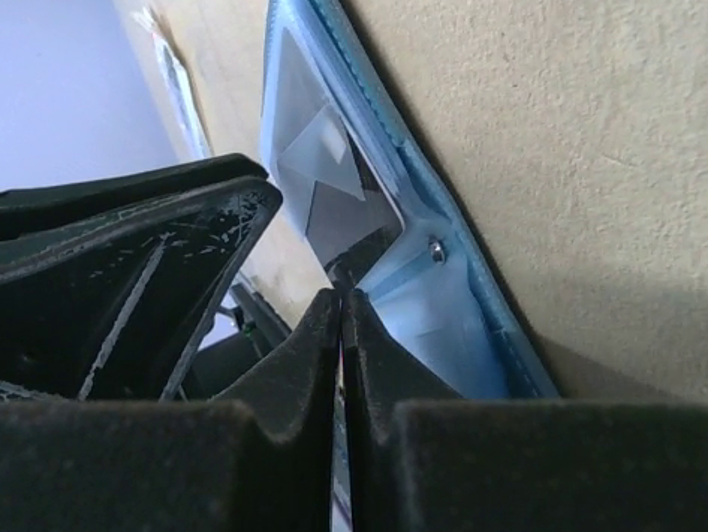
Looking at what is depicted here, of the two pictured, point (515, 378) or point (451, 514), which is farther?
point (515, 378)

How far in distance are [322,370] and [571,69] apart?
2.24 inches

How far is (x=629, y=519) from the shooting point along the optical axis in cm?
3.1

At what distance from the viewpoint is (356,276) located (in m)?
0.168

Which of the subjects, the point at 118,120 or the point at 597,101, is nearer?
the point at 597,101

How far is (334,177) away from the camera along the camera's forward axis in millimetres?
156

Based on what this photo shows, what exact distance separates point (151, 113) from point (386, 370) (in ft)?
2.094

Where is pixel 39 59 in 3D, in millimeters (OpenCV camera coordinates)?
(-333, -218, 602)

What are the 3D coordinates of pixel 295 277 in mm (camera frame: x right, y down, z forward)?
(-31, 6, 316)

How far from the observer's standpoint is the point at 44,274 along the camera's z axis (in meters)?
0.153

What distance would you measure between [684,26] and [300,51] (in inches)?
3.81

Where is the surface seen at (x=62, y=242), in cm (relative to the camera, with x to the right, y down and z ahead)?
(-7.6, -0.6, 15.2)

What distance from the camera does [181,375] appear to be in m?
0.179

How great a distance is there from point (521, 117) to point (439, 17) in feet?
0.078

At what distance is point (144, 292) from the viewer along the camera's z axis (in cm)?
16.9

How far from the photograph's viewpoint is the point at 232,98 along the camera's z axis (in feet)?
0.876

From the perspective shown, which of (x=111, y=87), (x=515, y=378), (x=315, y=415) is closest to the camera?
(x=315, y=415)

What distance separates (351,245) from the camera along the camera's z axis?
16.6 centimetres

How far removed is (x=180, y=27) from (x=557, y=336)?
0.911 ft

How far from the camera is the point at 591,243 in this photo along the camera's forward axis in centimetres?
8.9

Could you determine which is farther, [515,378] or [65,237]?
[65,237]

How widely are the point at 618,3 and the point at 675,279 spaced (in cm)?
3.6

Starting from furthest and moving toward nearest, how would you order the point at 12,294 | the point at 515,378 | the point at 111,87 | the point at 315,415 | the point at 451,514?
1. the point at 111,87
2. the point at 12,294
3. the point at 515,378
4. the point at 315,415
5. the point at 451,514
